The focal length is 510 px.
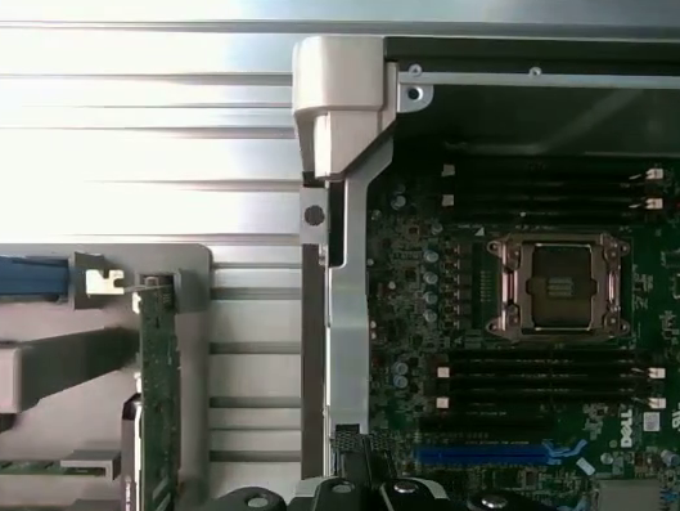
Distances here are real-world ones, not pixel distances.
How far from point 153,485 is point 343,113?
24.2cm

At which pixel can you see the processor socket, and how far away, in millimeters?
(559, 286), 356 millimeters

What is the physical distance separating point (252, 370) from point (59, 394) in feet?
0.456

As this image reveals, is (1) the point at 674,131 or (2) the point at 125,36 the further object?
(2) the point at 125,36

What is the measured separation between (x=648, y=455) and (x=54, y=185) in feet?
1.547

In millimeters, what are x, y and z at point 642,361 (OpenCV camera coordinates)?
(210, 74, 350)

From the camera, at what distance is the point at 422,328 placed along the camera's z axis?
354 mm

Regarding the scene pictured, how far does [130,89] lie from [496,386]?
1.120 ft

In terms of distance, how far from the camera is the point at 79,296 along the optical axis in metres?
0.327

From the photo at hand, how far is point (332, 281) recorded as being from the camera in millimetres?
219

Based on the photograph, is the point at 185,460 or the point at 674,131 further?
the point at 185,460

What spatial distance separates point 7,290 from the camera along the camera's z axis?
26.3 centimetres

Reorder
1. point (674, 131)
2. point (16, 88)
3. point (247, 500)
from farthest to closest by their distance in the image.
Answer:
point (16, 88), point (674, 131), point (247, 500)

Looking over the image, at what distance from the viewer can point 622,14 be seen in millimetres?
383

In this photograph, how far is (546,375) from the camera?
0.352 meters

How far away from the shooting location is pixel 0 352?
0.223 meters

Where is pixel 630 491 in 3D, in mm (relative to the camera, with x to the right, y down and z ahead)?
(203, 164, 346)

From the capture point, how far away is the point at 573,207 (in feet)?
1.183
